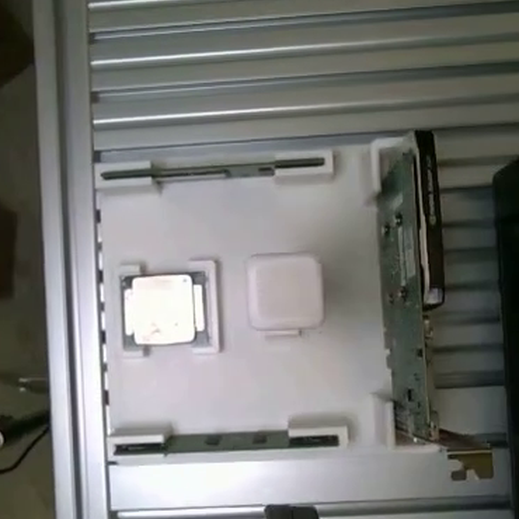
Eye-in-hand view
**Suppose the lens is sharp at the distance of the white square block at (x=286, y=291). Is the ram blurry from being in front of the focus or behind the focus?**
Behind the focus.

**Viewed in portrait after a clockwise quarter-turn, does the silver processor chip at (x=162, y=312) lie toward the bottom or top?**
Top.

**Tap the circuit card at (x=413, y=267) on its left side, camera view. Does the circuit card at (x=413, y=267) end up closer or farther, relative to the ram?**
Farther.

